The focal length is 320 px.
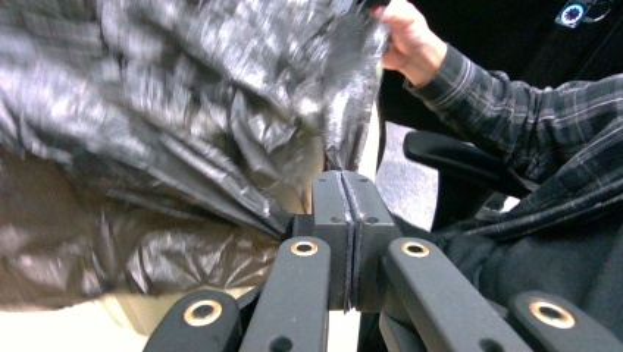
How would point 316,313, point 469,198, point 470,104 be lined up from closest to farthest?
point 316,313 < point 470,104 < point 469,198

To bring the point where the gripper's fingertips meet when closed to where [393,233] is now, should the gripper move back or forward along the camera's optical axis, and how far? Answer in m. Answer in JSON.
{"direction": "back", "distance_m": 0.029}

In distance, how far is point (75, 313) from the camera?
225 millimetres

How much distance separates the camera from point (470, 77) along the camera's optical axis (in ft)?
1.367

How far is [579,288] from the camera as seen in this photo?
31.4cm

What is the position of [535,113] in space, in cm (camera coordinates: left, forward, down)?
(-31.5, 44.5, -8.8)

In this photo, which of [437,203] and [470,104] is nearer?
[470,104]

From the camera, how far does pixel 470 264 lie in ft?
1.376

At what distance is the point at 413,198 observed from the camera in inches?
56.21

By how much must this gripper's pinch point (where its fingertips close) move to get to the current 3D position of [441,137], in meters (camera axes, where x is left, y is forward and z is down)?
(-0.214, 0.435, -0.075)

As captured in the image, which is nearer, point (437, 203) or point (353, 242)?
point (353, 242)

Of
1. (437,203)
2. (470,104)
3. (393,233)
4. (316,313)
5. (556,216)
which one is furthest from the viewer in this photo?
(437,203)

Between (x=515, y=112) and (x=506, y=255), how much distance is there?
0.201 m

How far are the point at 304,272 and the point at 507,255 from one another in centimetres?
42.4

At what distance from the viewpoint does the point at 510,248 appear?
1.335ft

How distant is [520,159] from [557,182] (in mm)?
80

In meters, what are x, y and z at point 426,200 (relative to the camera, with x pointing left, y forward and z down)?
(-0.520, 1.441, 0.108)

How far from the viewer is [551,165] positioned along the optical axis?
0.454m

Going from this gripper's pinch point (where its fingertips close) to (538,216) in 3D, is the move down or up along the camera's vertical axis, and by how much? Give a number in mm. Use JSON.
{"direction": "down", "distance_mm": 43}

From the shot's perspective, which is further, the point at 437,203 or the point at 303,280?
the point at 437,203

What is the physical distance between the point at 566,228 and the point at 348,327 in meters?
0.301

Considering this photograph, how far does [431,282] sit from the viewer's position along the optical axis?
6.2cm

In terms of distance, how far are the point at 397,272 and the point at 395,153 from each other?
64.10 inches

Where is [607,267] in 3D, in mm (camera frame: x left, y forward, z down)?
(-283, 303, 88)

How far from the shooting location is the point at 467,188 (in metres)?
0.534

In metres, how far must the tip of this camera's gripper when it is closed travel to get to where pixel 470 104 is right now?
0.398

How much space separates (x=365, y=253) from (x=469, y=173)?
0.478 metres
